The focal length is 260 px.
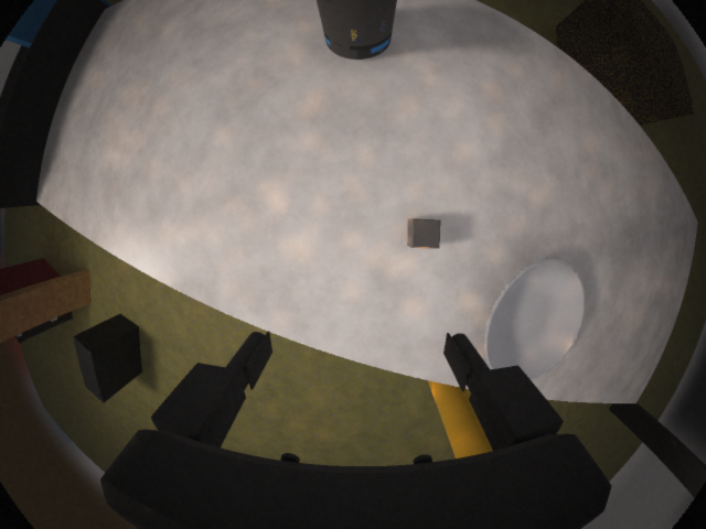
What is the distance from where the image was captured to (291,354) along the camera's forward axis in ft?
3.195

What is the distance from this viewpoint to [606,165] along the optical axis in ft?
0.729

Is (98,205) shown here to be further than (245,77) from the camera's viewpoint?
Yes

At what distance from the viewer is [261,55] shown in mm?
221

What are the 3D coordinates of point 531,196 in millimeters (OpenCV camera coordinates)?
(204, -78, 240)

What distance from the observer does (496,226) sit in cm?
24.8

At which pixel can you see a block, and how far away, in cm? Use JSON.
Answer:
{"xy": [424, 234], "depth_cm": 22.7}

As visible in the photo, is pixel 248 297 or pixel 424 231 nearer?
pixel 424 231

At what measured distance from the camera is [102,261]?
0.948 meters

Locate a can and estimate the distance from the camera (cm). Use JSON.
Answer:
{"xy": [357, 27], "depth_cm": 16.0}

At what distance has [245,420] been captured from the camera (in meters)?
1.063

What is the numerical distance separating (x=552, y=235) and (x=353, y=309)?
256 millimetres

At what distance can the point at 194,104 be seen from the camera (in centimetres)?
23.3

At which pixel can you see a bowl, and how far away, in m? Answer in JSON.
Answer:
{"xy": [536, 319], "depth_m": 0.261}

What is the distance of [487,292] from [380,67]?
27.6cm

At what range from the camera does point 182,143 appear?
242 mm

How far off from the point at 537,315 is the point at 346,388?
90.1 centimetres

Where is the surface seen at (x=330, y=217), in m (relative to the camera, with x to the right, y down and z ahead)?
(-0.023, -0.047, 0.254)

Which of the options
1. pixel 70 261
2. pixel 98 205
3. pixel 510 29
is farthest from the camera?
pixel 70 261

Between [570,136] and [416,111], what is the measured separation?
21.9 cm
